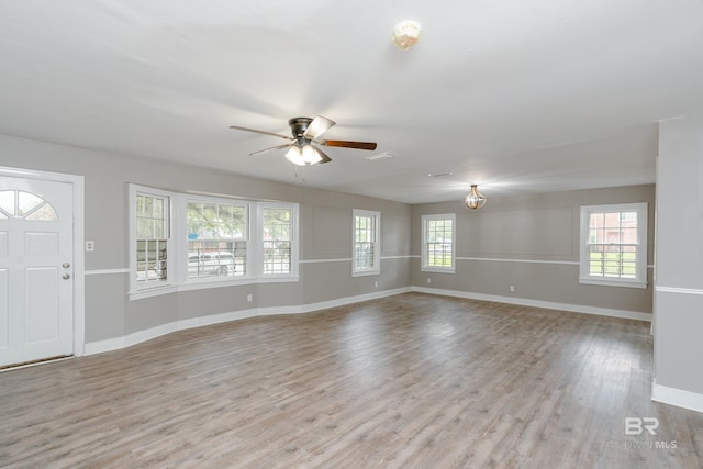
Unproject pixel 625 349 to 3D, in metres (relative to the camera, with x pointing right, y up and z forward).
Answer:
(3.54, -1.49, 4.32)

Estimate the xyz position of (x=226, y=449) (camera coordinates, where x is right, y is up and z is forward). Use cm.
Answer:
(-83, -143, 222)

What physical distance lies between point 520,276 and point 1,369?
8.30m

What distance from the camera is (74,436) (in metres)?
2.37

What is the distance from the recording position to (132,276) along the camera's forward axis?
4371mm

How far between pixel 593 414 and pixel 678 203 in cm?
192

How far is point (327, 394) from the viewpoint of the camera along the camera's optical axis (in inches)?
119

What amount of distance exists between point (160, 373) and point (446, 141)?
12.5 ft

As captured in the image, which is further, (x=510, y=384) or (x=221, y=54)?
(x=510, y=384)

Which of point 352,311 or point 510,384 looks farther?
point 352,311

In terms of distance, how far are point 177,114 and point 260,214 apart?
3329 mm

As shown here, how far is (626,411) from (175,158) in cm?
541

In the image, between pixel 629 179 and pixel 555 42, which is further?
pixel 629 179

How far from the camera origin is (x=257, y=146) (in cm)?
376

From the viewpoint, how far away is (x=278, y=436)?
238 cm

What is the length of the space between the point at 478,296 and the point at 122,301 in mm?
6979

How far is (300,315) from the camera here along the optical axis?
6.07 metres

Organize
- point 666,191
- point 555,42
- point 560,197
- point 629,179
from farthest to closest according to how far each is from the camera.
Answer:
point 560,197 → point 629,179 → point 666,191 → point 555,42

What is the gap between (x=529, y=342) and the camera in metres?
4.59

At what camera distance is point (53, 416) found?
8.59ft

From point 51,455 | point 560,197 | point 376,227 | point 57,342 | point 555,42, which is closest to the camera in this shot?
point 555,42

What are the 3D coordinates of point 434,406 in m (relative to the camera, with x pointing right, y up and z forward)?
(0.70, -1.45, 2.81)

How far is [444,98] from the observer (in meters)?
2.47
